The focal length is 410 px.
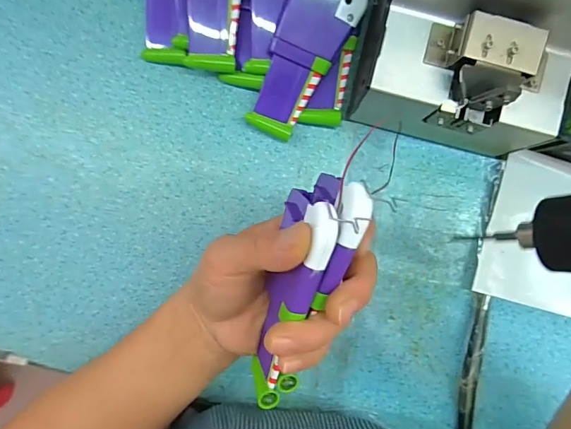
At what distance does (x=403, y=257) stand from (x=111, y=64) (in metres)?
0.28

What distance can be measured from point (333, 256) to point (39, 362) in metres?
0.28

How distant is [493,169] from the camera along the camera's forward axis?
32.6 centimetres

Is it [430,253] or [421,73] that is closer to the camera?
[421,73]

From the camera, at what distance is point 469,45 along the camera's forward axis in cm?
22.8

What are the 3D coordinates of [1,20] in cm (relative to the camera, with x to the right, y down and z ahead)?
(-22.8, -15.5, 33.3)

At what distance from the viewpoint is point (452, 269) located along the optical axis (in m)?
0.33

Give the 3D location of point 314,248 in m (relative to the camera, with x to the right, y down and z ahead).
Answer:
(0.013, 0.016, 0.184)

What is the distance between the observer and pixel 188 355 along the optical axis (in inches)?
10.11

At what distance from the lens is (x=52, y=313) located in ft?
1.06

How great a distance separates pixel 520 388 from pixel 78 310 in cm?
36.7

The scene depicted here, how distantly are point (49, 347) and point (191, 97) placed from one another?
22.9 cm

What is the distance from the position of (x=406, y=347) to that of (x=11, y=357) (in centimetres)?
31.7

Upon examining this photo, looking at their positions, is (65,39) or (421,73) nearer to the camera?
(421,73)

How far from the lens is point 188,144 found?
330mm

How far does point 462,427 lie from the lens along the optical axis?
0.32m

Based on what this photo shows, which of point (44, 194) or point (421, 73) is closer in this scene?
point (421, 73)

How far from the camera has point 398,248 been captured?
32.7 cm

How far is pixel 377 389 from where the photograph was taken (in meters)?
0.33

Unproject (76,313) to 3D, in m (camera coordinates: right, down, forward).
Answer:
(-0.167, 0.079, 0.325)

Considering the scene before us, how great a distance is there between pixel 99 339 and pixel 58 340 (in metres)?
0.03
